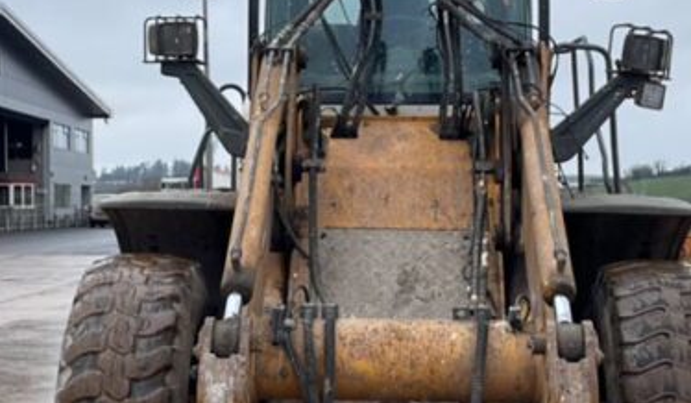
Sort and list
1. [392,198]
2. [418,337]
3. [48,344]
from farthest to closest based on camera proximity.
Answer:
[48,344], [392,198], [418,337]

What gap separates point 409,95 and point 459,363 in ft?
5.58

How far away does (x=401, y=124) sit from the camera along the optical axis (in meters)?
4.88

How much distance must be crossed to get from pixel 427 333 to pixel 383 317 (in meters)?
0.54

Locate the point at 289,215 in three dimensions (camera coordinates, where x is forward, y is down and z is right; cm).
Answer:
(450, 6, -22)

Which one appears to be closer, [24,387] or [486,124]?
[486,124]

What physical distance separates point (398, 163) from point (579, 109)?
0.89 m

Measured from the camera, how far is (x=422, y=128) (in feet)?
16.0

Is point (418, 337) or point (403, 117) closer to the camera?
point (418, 337)

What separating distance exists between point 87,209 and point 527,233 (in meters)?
64.7

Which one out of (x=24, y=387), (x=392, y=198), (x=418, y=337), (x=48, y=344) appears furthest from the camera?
(x=48, y=344)

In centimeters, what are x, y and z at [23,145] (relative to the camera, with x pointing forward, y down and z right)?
(5945, -291, -1675)

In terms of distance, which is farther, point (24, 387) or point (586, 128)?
point (24, 387)

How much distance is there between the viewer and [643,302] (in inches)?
162

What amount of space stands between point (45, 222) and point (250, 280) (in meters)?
57.5

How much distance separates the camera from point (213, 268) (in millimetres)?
4757

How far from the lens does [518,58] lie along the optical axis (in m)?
4.49

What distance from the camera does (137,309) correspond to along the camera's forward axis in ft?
13.3

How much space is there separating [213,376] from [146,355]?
1.87ft

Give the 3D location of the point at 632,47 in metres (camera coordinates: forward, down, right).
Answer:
(4.80, -0.64, 1.19)

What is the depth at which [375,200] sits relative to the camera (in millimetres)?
4647

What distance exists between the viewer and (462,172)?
4.67 metres

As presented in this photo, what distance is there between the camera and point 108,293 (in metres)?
4.14
